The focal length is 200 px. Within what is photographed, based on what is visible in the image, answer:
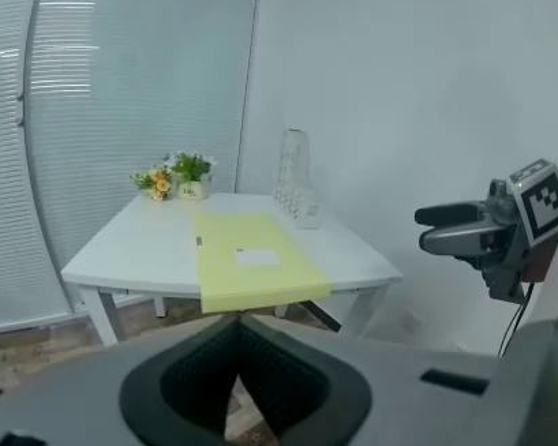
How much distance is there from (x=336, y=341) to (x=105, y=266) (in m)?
0.443

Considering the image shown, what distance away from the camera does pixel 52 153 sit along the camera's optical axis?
0.519 meters

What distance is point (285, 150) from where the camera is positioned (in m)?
0.779

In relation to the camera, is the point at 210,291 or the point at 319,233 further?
the point at 319,233

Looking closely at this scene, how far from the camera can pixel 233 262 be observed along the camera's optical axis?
37.4cm

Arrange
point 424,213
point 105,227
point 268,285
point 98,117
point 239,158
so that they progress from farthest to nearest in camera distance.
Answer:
1. point 239,158
2. point 98,117
3. point 105,227
4. point 268,285
5. point 424,213

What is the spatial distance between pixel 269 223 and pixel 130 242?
0.371 metres

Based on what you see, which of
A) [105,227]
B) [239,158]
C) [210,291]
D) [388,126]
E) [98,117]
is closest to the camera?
[210,291]

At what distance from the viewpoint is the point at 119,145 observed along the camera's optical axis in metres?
0.723

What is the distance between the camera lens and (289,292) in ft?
1.164

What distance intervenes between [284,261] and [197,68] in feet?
3.372

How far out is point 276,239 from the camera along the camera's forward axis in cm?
49.6

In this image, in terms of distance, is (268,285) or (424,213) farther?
(268,285)

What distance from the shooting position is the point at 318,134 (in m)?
1.122

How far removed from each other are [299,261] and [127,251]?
0.382 metres

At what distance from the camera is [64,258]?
2.245ft

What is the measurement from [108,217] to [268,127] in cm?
106.1

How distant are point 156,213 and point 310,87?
1.098m

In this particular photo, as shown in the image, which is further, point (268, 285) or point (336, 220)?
point (336, 220)

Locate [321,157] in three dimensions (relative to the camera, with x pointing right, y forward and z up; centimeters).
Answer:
(24.4, 113.9, 36.5)

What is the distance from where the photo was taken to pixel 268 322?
9.9 cm

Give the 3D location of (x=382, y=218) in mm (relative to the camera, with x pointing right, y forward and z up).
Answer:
(488, 948, 18)

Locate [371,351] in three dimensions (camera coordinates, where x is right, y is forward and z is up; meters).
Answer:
(0.038, 0.073, -0.050)
